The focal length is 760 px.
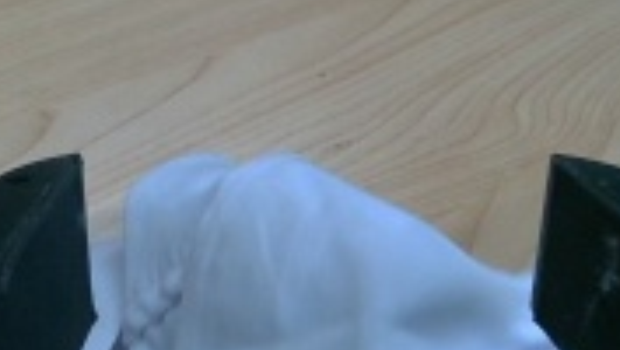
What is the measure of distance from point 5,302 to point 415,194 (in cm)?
20.4

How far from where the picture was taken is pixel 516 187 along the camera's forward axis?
285mm

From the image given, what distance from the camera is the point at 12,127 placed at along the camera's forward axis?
0.229 m

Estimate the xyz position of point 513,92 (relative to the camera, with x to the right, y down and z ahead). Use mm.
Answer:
(82, -34, 319)

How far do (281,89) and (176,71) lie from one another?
0.128 feet

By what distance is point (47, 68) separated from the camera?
0.813ft

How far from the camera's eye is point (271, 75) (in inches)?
11.04

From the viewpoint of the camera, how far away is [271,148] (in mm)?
257

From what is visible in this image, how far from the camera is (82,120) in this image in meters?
0.240

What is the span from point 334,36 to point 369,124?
46 mm

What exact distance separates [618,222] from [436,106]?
21.3 centimetres

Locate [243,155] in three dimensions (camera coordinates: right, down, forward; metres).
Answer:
(-0.023, -0.006, 0.252)

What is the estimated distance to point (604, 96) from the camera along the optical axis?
1.108 ft

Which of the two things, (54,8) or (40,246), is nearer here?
(40,246)

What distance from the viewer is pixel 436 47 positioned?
32.1 cm

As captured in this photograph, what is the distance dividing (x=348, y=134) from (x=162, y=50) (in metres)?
0.073

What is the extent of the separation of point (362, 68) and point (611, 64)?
128mm

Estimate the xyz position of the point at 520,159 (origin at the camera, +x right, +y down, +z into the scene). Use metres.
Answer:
(0.078, -0.006, 0.295)

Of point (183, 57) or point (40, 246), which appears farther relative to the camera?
point (183, 57)

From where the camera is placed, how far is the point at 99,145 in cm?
23.5
